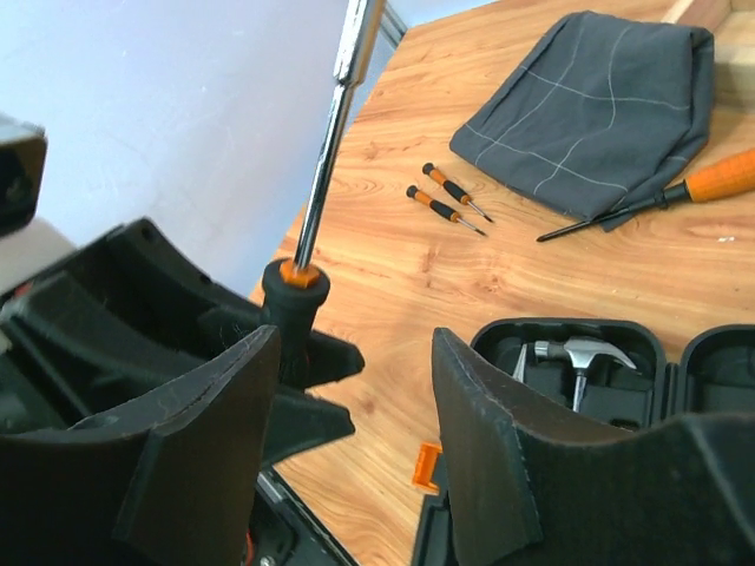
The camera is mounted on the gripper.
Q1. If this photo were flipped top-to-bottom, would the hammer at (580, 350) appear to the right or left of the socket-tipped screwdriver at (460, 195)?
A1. right

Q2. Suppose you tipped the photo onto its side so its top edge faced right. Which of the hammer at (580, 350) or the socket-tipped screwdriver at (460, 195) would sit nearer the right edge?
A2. the socket-tipped screwdriver

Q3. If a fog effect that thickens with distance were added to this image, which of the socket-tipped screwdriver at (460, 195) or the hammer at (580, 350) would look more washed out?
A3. the socket-tipped screwdriver

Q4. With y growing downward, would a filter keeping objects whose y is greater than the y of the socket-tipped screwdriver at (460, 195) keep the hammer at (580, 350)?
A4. yes

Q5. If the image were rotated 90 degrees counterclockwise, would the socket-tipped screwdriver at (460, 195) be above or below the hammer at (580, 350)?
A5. below

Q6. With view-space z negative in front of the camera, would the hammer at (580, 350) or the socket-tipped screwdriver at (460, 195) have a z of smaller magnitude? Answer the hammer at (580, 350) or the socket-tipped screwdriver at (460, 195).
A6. the hammer

